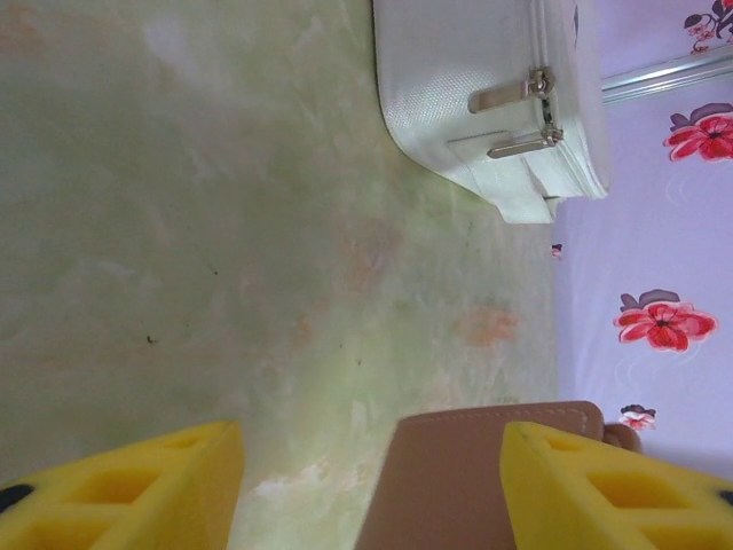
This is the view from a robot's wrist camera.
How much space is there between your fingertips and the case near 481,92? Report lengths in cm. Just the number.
17.5
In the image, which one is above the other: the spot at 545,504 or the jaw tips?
the jaw tips
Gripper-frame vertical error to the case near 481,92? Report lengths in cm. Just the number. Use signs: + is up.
4.4
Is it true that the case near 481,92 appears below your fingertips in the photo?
no
